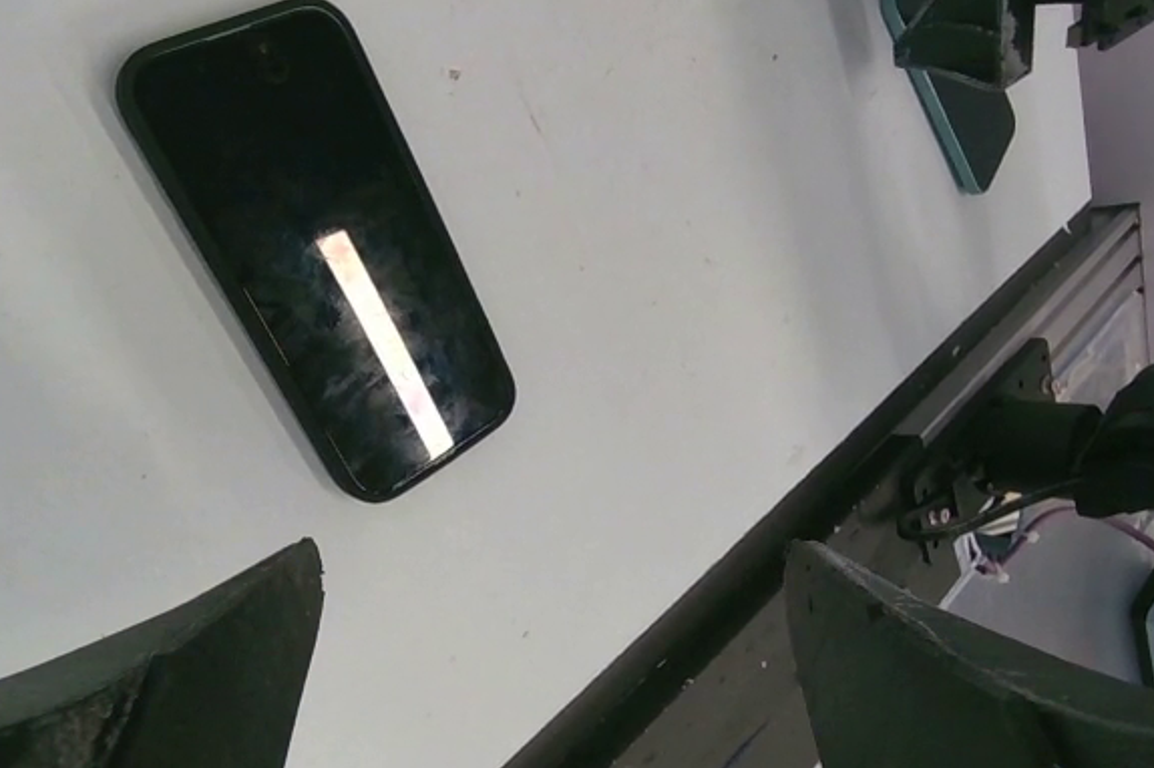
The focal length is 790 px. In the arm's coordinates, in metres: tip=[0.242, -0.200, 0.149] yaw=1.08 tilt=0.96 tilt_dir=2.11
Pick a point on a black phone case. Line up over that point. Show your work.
Black phone case: at (242, 21)
Where the gripper would land: (306, 489)
Offset right in the picture ≈ -0.018 m
Offset up in the picture ≈ 0.140 m
Picture right, in the arm's axes = (cos(yaw), sin(yaw)) = (cos(1.08), sin(1.08)) = (0.471, 0.882)
Picture up, in the arm's axes = (-sin(yaw), cos(yaw)) = (-0.882, 0.471)
Move = offset right × picture right + offset up × picture up = -0.018 × (0.471, 0.882) + 0.140 × (-0.882, 0.471) = (-0.132, 0.050) m
New position = tip + move = (0.242, -0.200) + (-0.132, 0.050) = (0.110, -0.150) m
Distance to move = √((-0.132)² + 0.050²) = 0.141 m
Lined up to begin with (within 0.02 m)? 0.141 ≥ 0.02, so no
